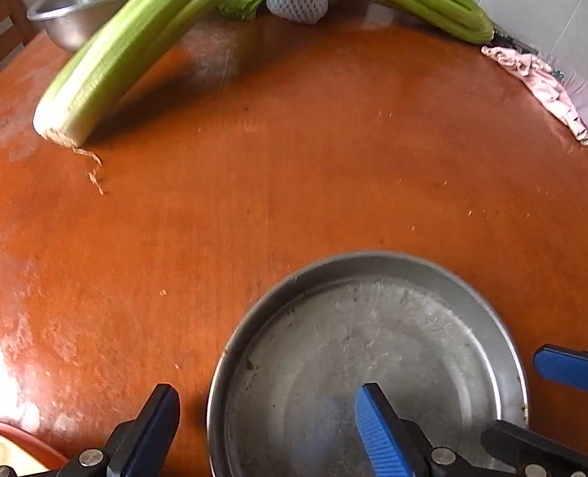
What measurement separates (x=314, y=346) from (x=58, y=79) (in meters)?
0.217

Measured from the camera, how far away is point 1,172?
0.166m

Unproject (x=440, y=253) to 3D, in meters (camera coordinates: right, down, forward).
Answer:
(0.080, 0.006, 0.175)

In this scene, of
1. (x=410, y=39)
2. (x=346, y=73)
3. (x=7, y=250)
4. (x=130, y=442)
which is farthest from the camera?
(x=410, y=39)

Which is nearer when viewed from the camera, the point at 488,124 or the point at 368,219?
the point at 368,219

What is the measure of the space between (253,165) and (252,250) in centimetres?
5.5

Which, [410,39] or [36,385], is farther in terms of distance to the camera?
[410,39]

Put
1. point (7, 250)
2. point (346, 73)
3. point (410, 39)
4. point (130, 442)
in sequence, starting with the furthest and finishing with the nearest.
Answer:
point (410, 39)
point (346, 73)
point (7, 250)
point (130, 442)

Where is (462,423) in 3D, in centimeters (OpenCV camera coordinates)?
(8.0, 8.1, 12.5)

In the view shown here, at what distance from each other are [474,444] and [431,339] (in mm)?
56

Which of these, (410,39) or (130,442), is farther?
(410,39)

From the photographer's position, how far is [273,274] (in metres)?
0.152

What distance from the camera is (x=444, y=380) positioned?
13.4cm

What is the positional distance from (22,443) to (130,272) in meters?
0.090

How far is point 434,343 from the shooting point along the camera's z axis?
0.142 m

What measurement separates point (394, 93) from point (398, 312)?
0.195 m

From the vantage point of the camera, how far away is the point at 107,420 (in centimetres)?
10.6

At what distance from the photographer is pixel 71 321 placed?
0.125 m

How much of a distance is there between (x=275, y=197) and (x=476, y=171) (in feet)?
0.509

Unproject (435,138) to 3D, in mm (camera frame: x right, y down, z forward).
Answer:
(106, -79, 233)

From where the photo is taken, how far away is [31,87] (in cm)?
22.1

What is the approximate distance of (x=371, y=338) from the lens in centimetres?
14.0

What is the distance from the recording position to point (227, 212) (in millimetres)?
167
